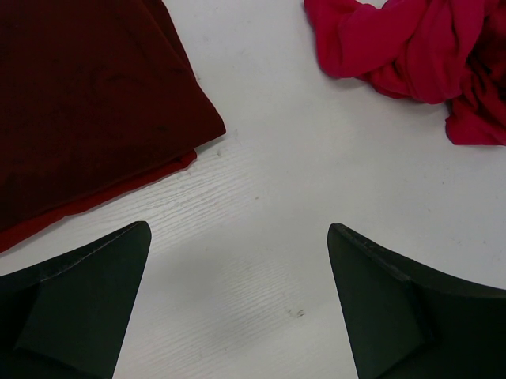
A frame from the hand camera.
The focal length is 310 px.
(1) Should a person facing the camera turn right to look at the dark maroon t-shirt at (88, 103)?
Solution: Yes.
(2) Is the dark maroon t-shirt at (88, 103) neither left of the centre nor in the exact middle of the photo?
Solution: No.
